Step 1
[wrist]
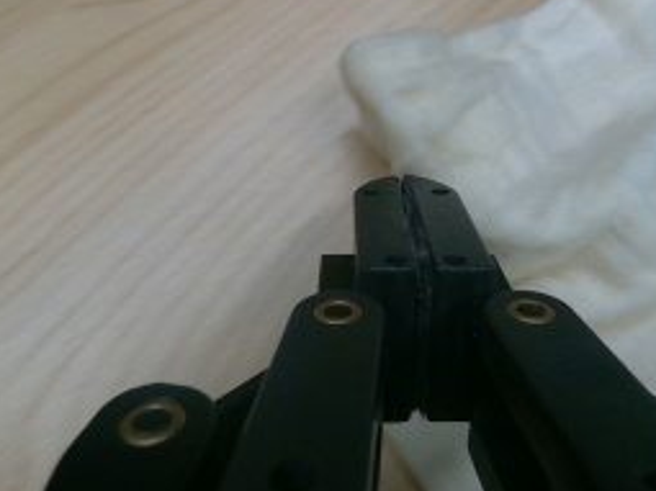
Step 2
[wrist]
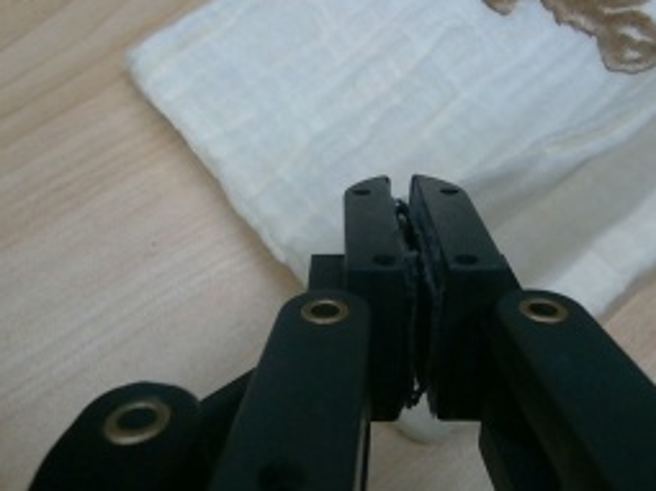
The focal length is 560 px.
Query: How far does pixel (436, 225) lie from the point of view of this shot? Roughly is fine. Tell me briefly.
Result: It's 9 centimeters away.
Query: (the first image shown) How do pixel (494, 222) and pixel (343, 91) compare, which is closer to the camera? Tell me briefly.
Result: Pixel (494, 222).
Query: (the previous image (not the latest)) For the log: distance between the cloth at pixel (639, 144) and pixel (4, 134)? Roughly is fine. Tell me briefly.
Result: My estimate is 14 centimeters.
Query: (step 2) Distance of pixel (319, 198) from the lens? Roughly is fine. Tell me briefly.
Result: Around 15 centimeters.
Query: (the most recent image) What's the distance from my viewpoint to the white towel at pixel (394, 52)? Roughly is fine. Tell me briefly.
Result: Depth: 18 centimeters.
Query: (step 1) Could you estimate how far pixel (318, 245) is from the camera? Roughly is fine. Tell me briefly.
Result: Somewhere near 11 centimeters.
